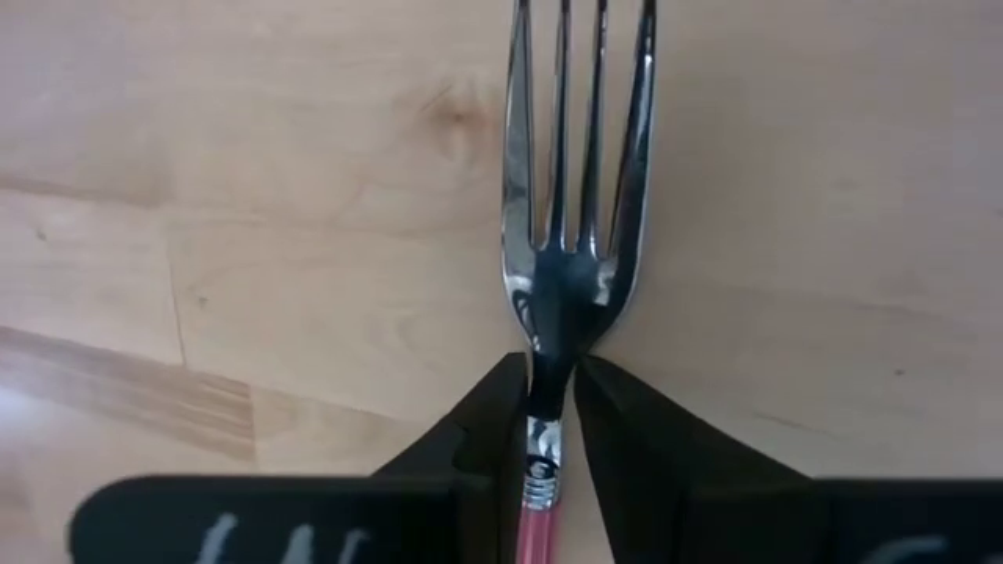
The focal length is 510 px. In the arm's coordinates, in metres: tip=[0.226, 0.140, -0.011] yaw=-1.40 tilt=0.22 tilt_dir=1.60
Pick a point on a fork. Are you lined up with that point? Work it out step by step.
Fork: pixel (568, 295)
Spot straight below the gripper: (552, 371)
Error right in the image ≈ 0.003 m
Error up in the image ≈ 0.021 m
Image right, in the arm's axes = (cos(yaw), sin(yaw)) = (cos(-1.40), sin(-1.40)) = (0.170, -0.985)
Image up, in the arm's axes = (-sin(yaw), cos(yaw)) = (0.985, 0.170)
Move = error right × image right + error up × image up = 0.003 × (0.170, -0.985) + 0.021 × (0.985, 0.170) = (0.021, 0.001) m
New position = tip + move = (0.226, 0.140) + (0.021, 0.001) = (0.247, 0.141) m
Length of the move = √(0.021² + 0.001²) = 0.021 m
Lined up (within 0.02 m)? 0.021 ≥ 0.02, so no
